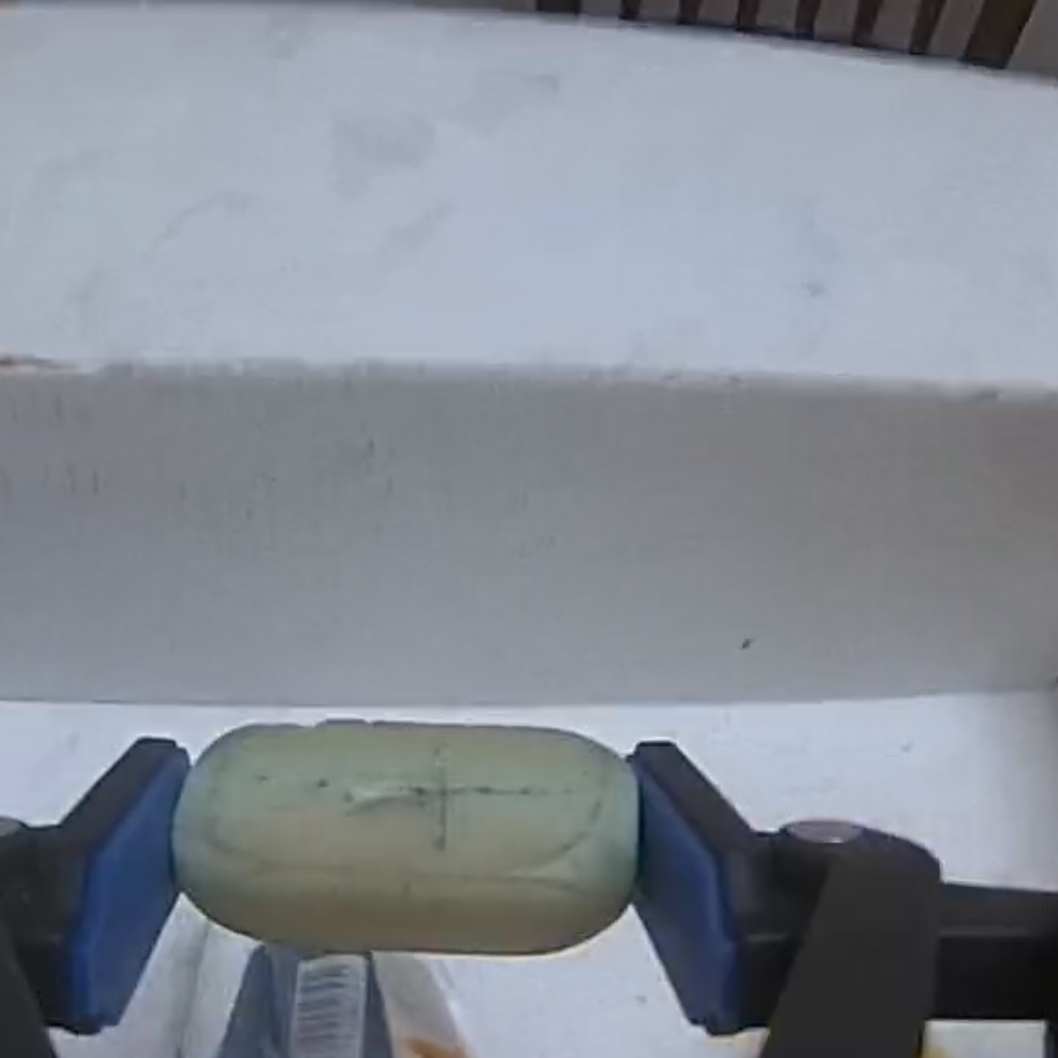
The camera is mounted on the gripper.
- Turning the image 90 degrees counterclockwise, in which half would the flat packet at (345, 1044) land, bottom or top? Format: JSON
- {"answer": "bottom"}
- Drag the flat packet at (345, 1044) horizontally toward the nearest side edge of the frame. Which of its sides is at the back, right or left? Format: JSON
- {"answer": "right"}
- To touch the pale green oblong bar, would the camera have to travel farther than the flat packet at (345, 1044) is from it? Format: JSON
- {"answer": "no"}
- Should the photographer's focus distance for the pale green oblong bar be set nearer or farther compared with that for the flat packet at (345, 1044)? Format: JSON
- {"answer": "nearer"}
